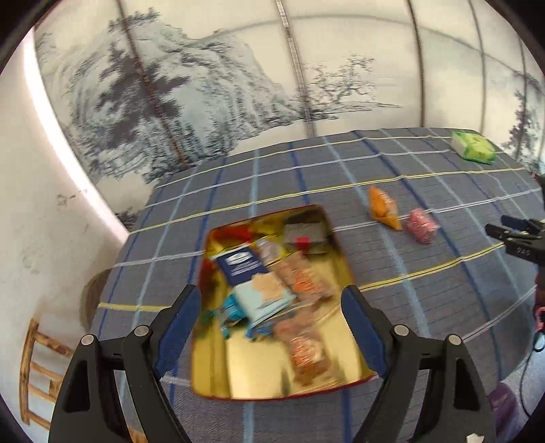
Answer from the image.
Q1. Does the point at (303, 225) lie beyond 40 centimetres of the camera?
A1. No.

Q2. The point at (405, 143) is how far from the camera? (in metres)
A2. 0.471 metres.

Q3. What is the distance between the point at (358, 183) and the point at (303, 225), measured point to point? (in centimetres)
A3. 17.6 centimetres.

